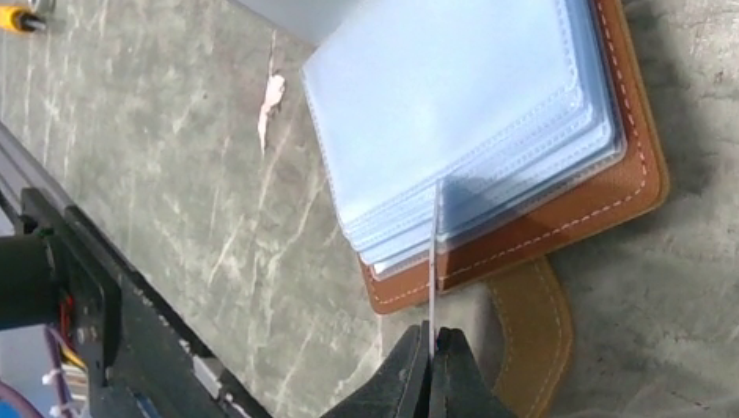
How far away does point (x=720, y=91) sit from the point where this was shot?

12.3 centimeters.

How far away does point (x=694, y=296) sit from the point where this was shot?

13.0 centimeters.

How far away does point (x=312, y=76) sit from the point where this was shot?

20.4 centimeters.

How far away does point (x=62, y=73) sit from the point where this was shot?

48.8 centimeters.

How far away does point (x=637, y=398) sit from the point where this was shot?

14.1 centimeters.

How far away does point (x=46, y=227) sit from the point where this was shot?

51.1 centimeters.

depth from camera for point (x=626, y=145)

12.6 centimeters.

